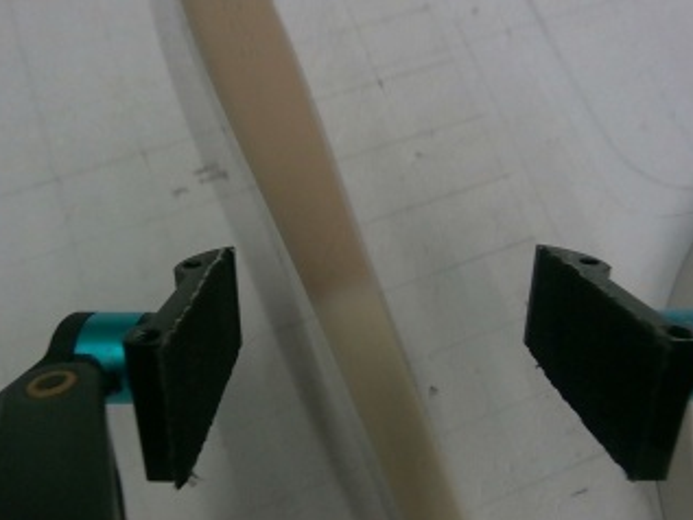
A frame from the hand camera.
**Question:** Which is closer to where the photo was taken from, point 125,424 or point 114,97?
**Answer:** The nearer one is point 125,424.

**Question:** Please report the distance between the lens and point 202,160.
**Answer:** 5.2 in, roughly.

**Question:** Depth of point 12,57 from the viewer?
**Answer:** The depth is 5.2 in.

**Question:** Range to point 689,132?
**Answer:** 5.7 in, roughly.

**Question:** If you stretched a string from point 127,499 straight to point 689,132, how long would it be?
**Answer:** That's roughly 7.0 in.

**Question:** What distance is there between point 125,424 and point 12,57?
**Answer:** Estimated: 4.4 in.

**Question:** How far does point 114,97 sit from point 512,280?
**Answer:** I'd say 4.8 in.

